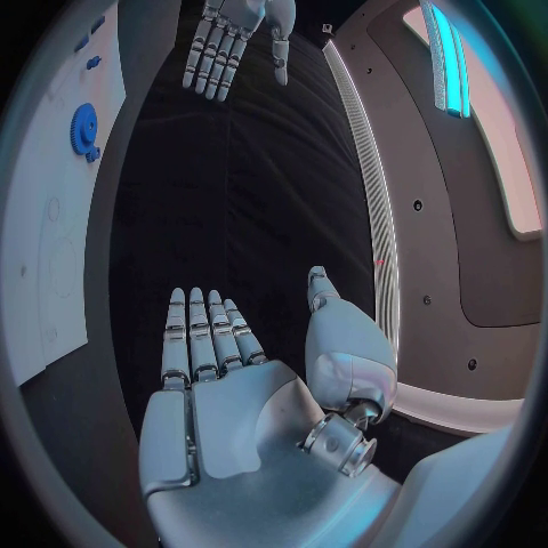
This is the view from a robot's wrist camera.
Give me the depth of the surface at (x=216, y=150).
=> I'd say 60.7 cm.
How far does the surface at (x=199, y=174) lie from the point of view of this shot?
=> About 56.9 cm from the camera.
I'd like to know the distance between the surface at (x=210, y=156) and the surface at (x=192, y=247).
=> Estimated: 34.6 cm.
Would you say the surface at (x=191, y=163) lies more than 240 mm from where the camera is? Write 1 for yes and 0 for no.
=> 1
